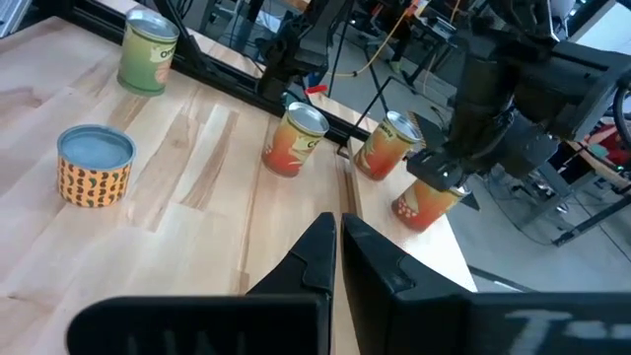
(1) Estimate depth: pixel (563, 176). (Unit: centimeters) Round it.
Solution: 285 cm.
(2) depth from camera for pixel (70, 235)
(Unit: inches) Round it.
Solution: 12 in from the camera.
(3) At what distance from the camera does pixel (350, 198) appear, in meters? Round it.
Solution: Around 0.55 m.
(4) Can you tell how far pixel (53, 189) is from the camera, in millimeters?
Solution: It's about 318 mm away.
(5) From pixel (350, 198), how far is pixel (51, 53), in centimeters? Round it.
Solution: I get 49 cm.
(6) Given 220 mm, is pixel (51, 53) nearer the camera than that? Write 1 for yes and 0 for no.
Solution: 0
